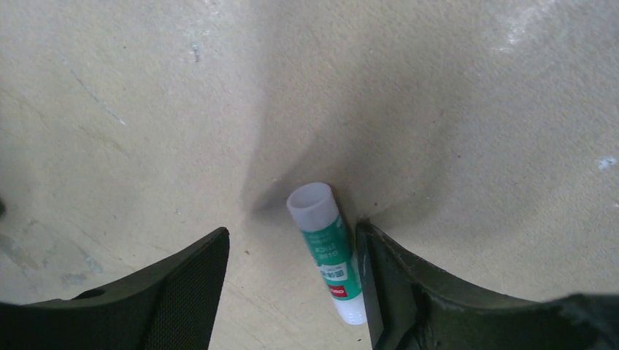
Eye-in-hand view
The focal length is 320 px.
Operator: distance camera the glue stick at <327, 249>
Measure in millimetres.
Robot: It's 143 millimetres away.
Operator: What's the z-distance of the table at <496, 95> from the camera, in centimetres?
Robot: It's about 10.6 centimetres away.
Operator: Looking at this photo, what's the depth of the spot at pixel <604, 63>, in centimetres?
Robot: Estimated at 9.5 centimetres.
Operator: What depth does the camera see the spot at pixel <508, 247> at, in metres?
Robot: I'd say 0.142 metres.
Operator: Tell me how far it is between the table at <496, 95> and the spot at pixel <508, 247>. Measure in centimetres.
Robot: Close to 7.5 centimetres.
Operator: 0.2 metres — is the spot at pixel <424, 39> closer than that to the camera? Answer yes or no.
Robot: Yes
